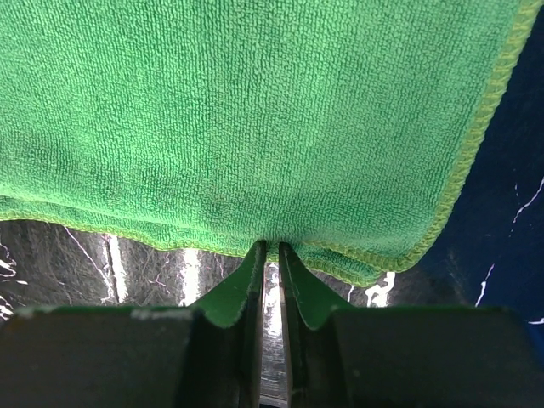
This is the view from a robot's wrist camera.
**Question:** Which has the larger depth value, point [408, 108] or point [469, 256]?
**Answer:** Point [469, 256] sits farther back.

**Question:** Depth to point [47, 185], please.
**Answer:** That's 13.8 cm.

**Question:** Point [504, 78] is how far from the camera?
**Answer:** Close to 9.8 cm.

